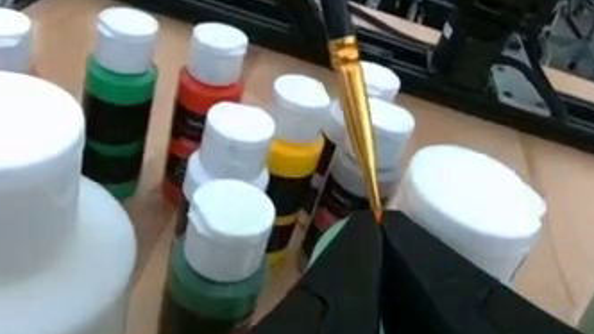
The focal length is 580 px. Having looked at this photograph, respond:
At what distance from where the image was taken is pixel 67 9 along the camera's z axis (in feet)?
1.521

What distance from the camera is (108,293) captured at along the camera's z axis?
0.105m

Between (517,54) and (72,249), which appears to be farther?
(517,54)

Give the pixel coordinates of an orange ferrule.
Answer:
(356, 111)

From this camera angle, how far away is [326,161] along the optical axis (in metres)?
0.283

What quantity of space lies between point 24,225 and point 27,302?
0.014 m

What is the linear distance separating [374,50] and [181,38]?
6.50 inches

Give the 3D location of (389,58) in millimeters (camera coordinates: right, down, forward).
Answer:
(80, -95, 496)

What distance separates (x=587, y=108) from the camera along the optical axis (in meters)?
0.528

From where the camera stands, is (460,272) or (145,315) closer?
(460,272)

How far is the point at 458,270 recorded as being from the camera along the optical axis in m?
0.078

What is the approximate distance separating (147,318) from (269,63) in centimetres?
27.0

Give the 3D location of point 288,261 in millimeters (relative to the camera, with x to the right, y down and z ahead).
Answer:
(-4, 49, 308)

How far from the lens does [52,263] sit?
0.099 meters

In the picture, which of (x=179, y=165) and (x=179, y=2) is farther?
(x=179, y=2)

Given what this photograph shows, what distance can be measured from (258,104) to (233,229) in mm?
256

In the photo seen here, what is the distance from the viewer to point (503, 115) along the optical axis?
0.496 m

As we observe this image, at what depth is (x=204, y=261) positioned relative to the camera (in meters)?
0.184
